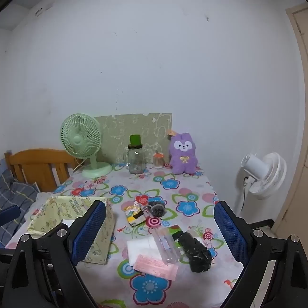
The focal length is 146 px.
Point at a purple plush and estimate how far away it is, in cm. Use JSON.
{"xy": [183, 154], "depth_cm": 69.9}
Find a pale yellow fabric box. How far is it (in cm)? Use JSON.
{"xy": [49, 220], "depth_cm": 30.5}
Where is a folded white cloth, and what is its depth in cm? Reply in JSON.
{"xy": [141, 246], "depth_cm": 30.2}
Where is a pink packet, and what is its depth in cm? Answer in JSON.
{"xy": [155, 264], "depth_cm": 25.9}
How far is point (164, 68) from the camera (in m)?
0.658
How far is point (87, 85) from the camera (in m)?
0.680
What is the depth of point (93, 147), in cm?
60.6
